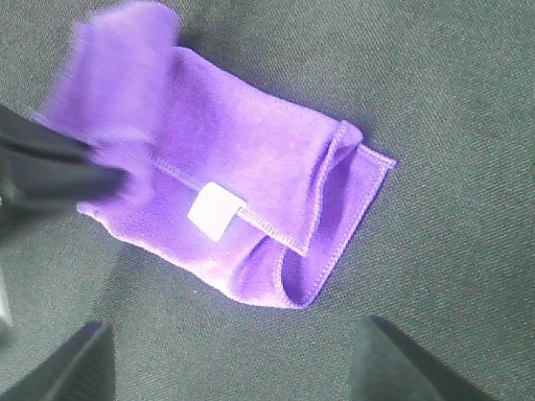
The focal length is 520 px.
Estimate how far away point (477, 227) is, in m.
0.281
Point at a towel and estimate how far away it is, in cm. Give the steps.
Pixel: (240, 198)
Endpoints: (142, 245), (246, 82)
Size in the image = sqrt((246 - 142)^2 + (245 - 82)^2) = 193 px
Real size: about 11.4 cm
Distance from the camera = focal length * real size / size in the image = 520 * 11.4 / 193 = 30.7 cm
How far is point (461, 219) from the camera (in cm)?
28.3
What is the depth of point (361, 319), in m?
0.294
